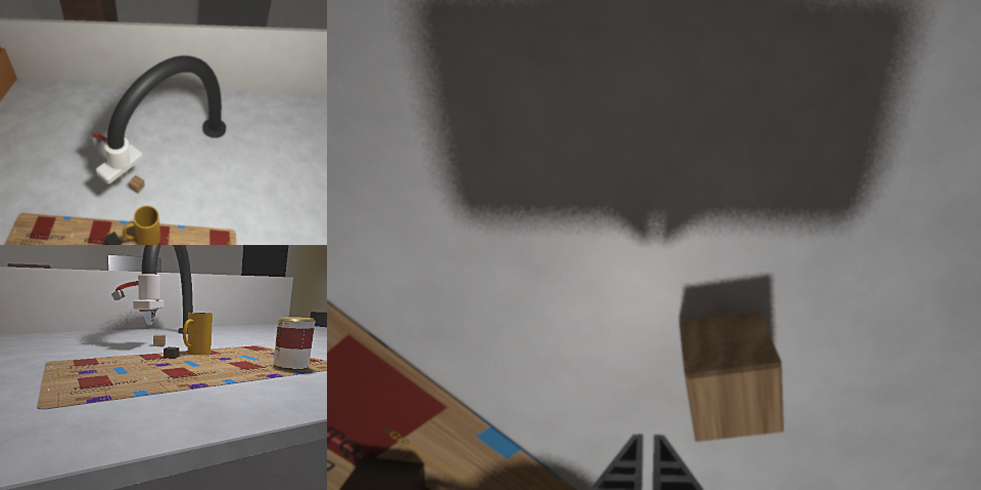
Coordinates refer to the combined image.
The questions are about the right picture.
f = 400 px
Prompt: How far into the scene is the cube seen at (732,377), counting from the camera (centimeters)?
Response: 15.2 centimeters

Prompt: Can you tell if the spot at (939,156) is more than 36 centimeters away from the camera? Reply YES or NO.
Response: NO

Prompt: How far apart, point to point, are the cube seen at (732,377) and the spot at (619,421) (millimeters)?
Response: 88 millimeters

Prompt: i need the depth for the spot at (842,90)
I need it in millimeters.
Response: 145 millimeters

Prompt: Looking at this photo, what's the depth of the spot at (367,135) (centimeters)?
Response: 15.0 centimeters

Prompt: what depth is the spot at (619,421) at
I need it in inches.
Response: 8.3 inches

